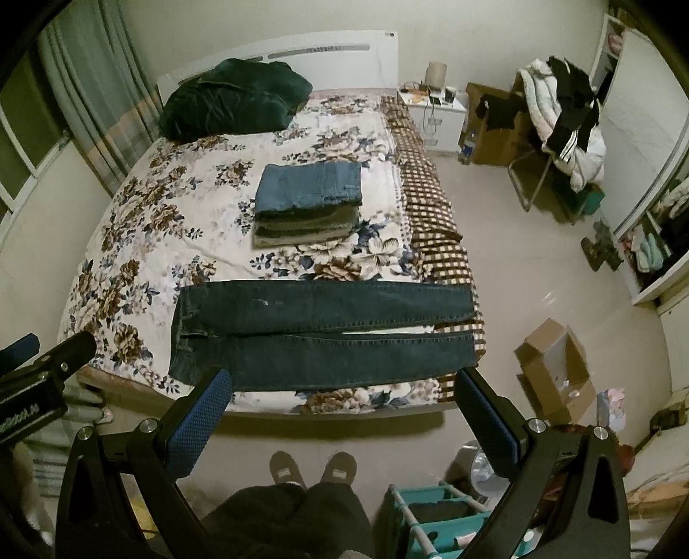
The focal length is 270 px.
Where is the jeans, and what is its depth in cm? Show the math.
Location: (276, 334)
Edge pixels: (322, 281), (323, 389)
Size in the image = sqrt((323 - 322)^2 + (389 - 281)^2) = 108 px
Actual size ≈ 31.0 cm
Depth = focal length * actual size / size in the image = 270 * 31.0 / 108 = 77.5 cm
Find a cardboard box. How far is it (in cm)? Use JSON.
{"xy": [553, 357], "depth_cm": 95.2}
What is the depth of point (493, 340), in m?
1.205
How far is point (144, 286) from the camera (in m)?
0.808
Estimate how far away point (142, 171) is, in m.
1.162
